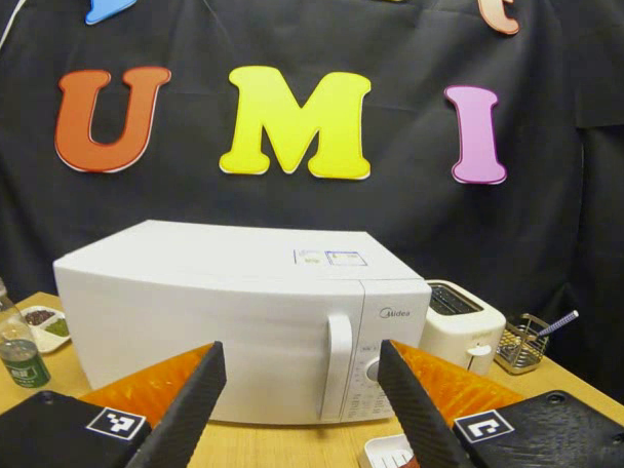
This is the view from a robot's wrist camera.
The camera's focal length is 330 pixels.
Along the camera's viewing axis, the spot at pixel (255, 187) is 70cm out.
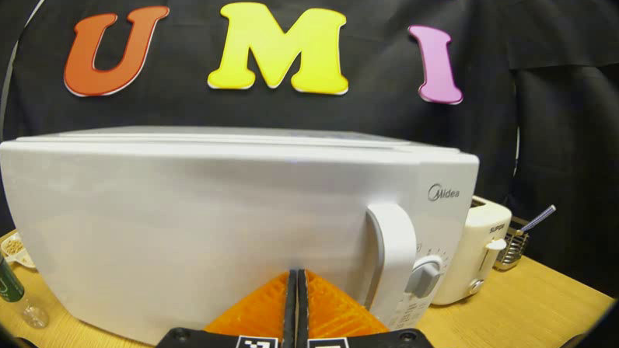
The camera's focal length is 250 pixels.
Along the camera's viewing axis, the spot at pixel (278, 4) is 51cm out.
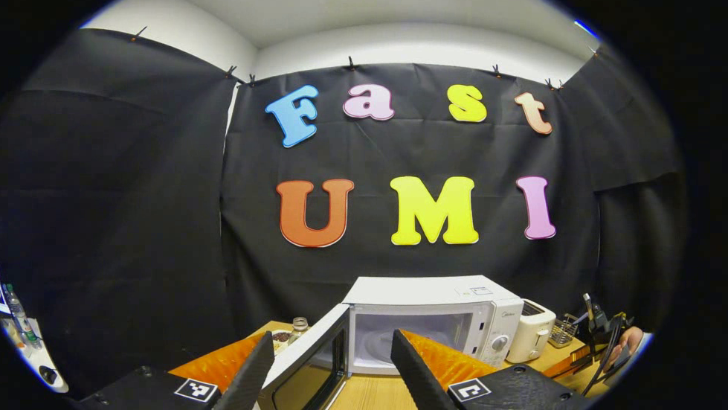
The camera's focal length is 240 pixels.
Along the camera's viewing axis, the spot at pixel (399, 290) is 52cm out.
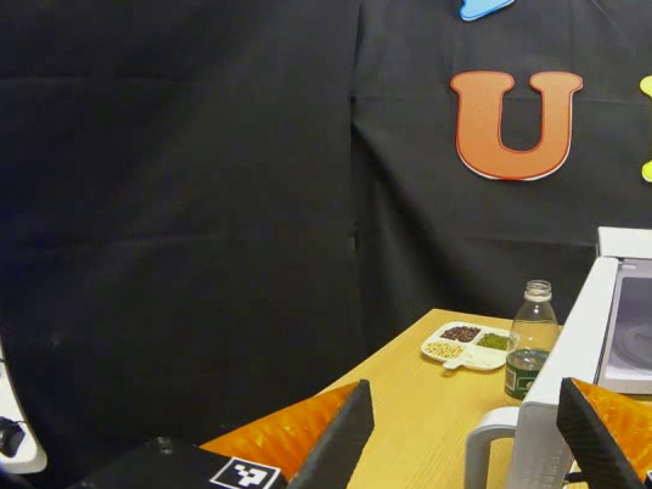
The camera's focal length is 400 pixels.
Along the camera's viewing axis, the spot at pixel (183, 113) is 71cm out.
